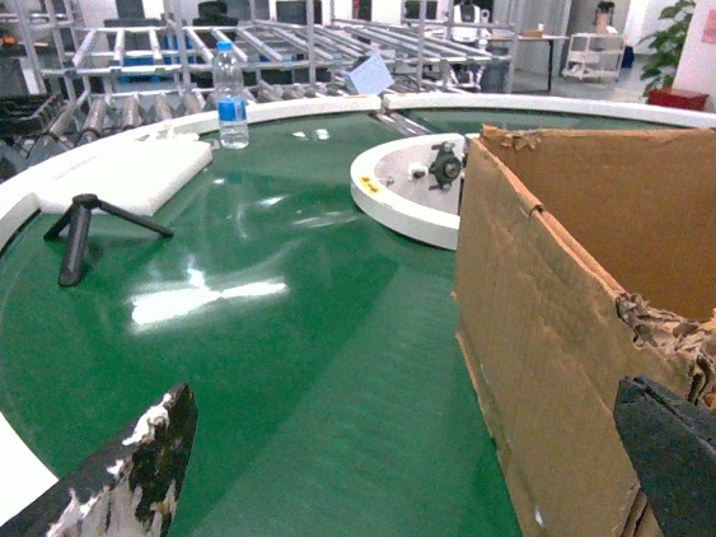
> Based on this photo, what's the distance between the box @ column 548, row 336 and the spot at column 382, row 318?
30.2 centimeters
> Based on this photo, what's the distance between the spot at column 342, row 194 and the spot at column 162, row 452?
82.9 centimeters
> Based on this photo, what's the distance between the spot at column 270, row 171 and the spot at column 594, row 223?
68.8 centimeters
> Based on this photo, what's the distance between the spot at column 636, row 345 and the spot at column 575, row 340?
4.8 centimeters
> Estimate depth: the box @ column 548, row 336.
25.8 centimeters
> which is deeper the spot at column 575, row 340 or the spot at column 270, row 171
the spot at column 270, row 171
> Of the spot at column 162, row 452 and the spot at column 382, row 318, which is a longer way from the camera?
the spot at column 382, row 318
> Report the depth value at the spot at column 636, row 345.
18.0 centimeters
